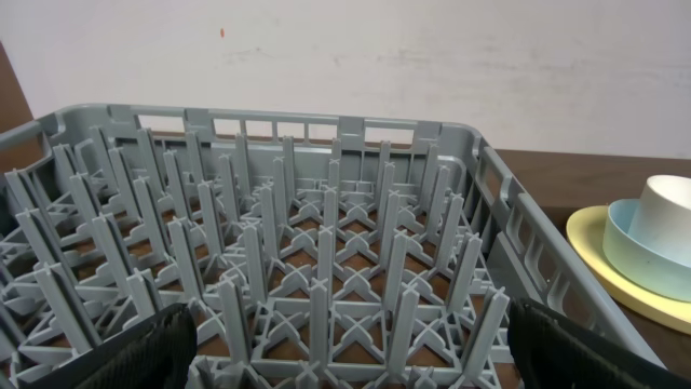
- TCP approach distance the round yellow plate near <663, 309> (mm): 153
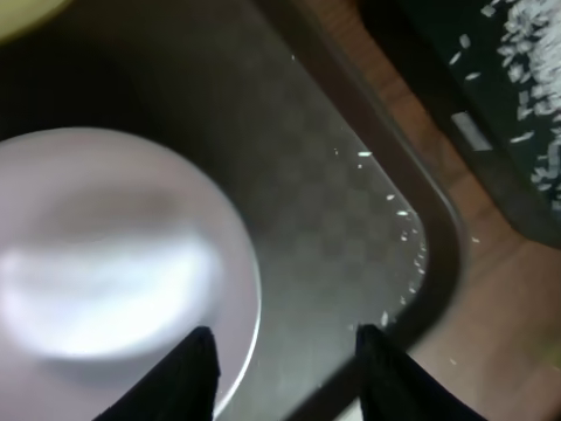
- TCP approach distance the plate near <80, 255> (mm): 62
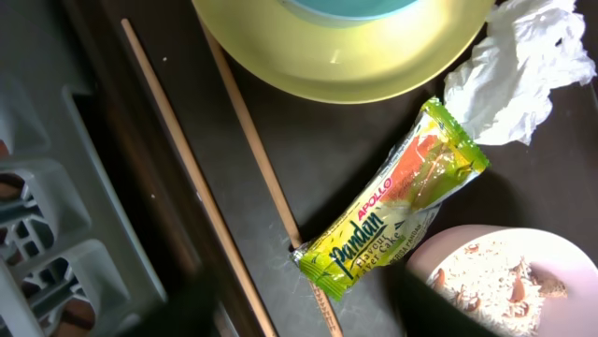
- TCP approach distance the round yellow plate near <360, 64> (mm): 124
